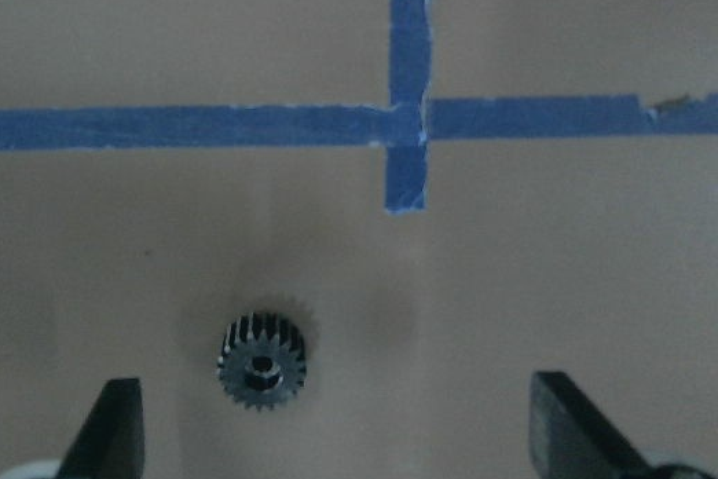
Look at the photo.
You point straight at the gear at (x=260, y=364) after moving 18 mm to the left and 7 mm up.
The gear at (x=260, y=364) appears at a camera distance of 159 mm.
